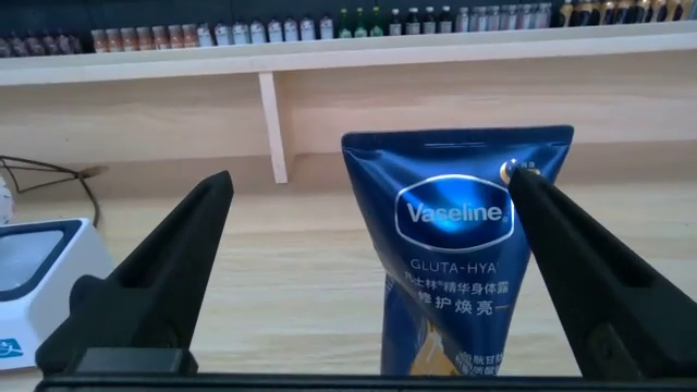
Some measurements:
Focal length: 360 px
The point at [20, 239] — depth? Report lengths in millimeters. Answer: About 314 millimeters.
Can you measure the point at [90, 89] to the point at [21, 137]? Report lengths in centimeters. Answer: About 17.4 centimeters.
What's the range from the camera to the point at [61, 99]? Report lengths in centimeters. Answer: About 56.1 centimeters.
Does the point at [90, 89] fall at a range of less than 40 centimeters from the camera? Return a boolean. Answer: False
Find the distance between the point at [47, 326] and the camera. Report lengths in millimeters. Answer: About 272 millimeters.
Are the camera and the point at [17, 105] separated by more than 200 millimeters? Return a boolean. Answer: True
